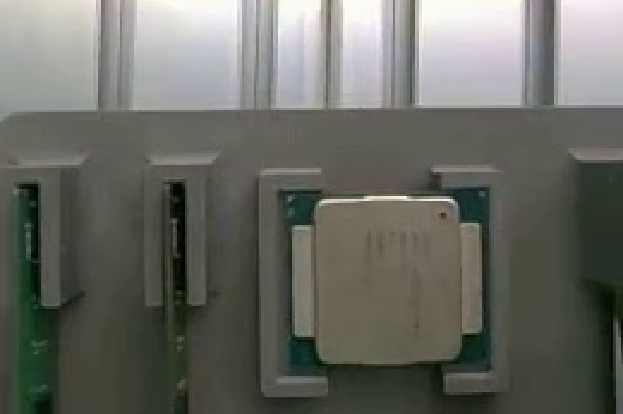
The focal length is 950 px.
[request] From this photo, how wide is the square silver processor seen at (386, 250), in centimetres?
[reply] 3.8 cm or so.
